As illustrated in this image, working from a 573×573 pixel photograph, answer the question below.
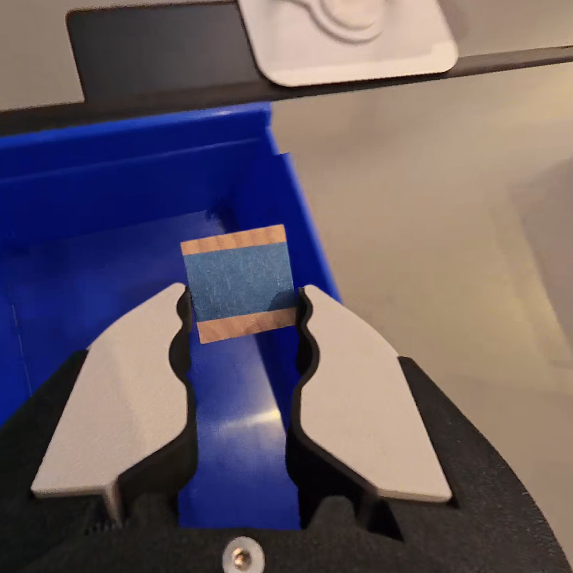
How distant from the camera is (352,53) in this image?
0.391 m

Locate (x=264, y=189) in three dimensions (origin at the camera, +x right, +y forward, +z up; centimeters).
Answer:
(-1.8, 24.8, 6.5)

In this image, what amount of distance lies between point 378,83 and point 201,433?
0.382 m

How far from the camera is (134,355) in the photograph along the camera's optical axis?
0.283 ft

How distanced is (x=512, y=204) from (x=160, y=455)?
43.3 centimetres

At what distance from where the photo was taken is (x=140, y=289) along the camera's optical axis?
0.888ft

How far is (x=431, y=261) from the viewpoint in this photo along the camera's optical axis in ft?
1.162

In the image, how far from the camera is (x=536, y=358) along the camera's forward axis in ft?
1.170

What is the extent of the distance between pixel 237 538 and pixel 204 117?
215 mm

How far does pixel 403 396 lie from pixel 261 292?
69 millimetres

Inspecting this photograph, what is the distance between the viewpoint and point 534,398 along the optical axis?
344 millimetres

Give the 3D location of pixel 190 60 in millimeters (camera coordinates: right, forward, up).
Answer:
(-93, 340, 210)

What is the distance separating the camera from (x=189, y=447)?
68mm

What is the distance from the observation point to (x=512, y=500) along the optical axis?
64 millimetres

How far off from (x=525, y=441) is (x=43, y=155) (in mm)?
426

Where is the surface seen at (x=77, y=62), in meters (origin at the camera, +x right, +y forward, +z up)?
(-0.186, 0.308, 0.196)

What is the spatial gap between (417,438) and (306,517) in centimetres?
22.9

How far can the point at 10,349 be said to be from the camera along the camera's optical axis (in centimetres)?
22.2
